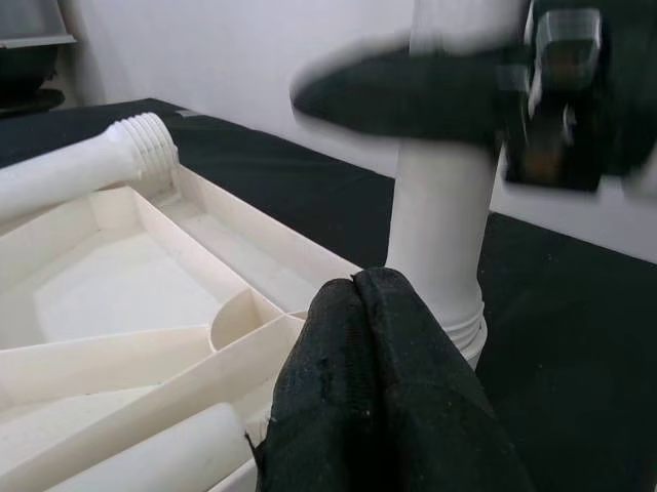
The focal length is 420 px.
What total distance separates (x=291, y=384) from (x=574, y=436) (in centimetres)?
18.8

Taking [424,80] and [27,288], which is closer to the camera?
[424,80]

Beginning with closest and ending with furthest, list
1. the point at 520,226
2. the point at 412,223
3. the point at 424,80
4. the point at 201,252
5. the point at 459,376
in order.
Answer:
the point at 459,376
the point at 424,80
the point at 412,223
the point at 201,252
the point at 520,226

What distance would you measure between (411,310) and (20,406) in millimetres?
199

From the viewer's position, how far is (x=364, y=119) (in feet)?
0.424

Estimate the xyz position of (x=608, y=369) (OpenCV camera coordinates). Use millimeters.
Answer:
(150, 68, 227)

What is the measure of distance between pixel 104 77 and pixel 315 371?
1.033 meters

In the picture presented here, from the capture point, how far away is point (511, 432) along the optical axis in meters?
0.195

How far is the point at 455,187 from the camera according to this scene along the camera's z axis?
14.5 centimetres

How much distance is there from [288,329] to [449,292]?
0.244 ft

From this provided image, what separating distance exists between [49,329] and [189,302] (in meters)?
0.076

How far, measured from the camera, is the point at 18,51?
0.828 meters

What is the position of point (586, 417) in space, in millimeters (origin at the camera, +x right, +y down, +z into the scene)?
(123, 83, 202)

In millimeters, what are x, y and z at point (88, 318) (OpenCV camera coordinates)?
(-141, 42, 242)

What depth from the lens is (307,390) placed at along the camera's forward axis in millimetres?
62

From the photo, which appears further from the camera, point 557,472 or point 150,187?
point 150,187

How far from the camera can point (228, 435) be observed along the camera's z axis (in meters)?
0.154

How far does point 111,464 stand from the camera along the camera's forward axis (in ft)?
0.483

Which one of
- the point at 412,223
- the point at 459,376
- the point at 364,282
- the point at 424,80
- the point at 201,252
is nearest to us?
the point at 459,376

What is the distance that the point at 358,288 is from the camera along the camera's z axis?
0.285 feet

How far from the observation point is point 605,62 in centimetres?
10.0

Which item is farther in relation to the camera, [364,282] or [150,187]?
[150,187]

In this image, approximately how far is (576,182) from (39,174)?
342 millimetres
